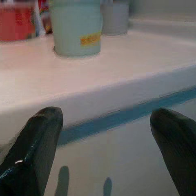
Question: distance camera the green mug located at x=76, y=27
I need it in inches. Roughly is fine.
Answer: 10 inches

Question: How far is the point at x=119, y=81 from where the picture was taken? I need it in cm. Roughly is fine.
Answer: 18 centimeters

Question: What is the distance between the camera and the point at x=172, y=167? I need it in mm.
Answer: 81 millimeters

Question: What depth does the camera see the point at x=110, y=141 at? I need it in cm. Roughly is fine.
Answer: 23 centimeters

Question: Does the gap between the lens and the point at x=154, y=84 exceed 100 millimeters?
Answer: yes

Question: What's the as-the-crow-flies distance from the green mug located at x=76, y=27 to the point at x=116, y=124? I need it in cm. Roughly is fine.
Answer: 15 centimeters

